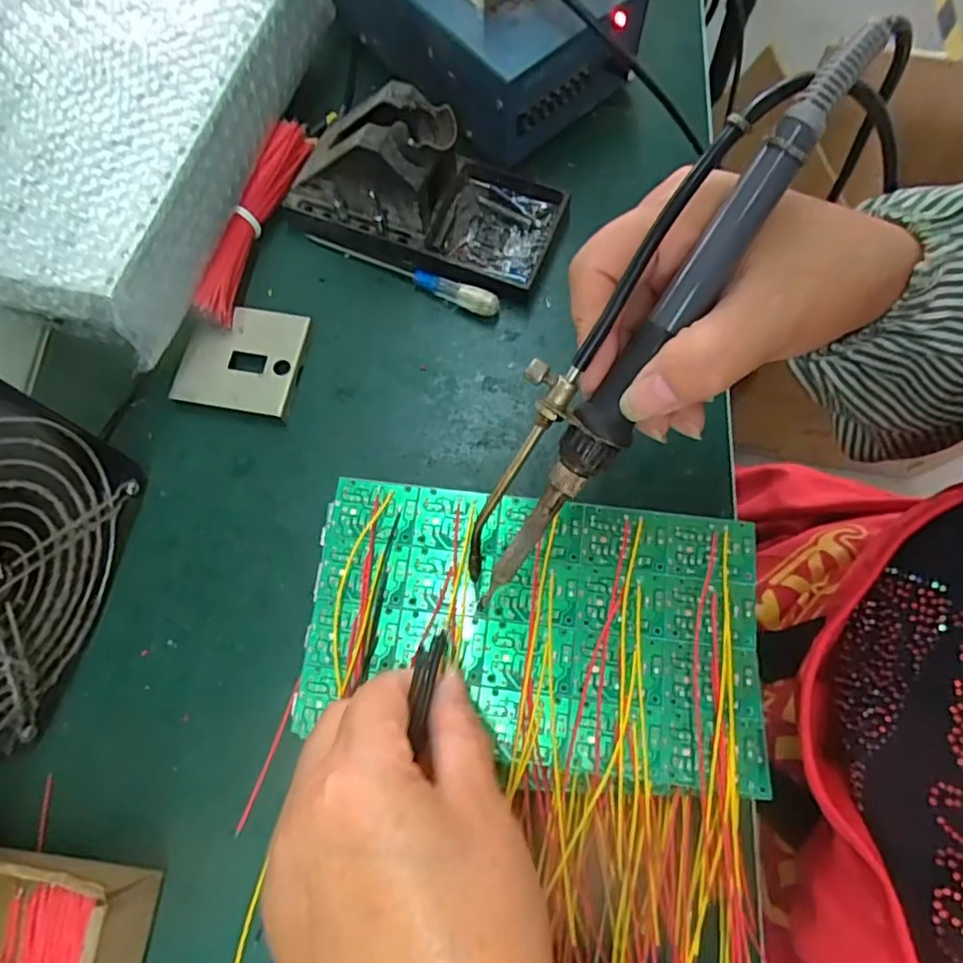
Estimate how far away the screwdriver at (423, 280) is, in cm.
37.6
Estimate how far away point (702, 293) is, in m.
0.189
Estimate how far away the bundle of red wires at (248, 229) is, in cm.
36.8
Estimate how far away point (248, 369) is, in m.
0.355
